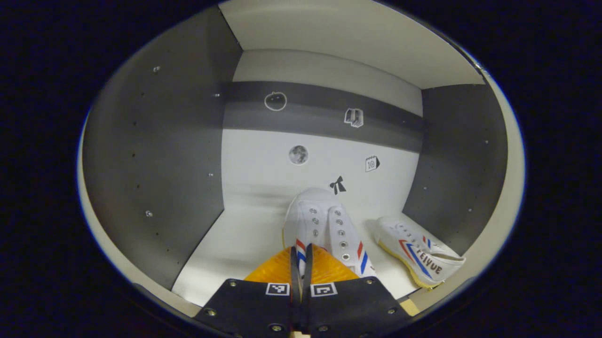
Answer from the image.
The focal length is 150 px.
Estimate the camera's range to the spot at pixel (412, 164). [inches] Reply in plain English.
In this image, the depth of the spot at pixel (412, 164) is roughly 14.0 inches.
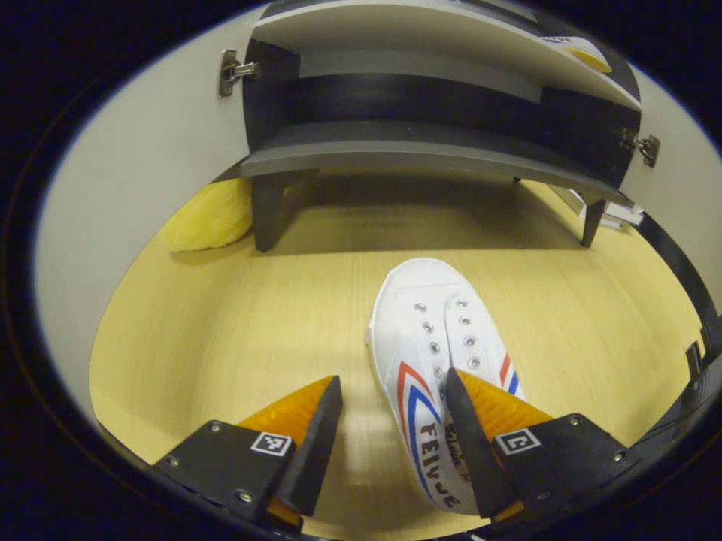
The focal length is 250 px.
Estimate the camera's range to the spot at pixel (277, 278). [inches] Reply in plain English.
In this image, the depth of the spot at pixel (277, 278) is roughly 8.9 inches.
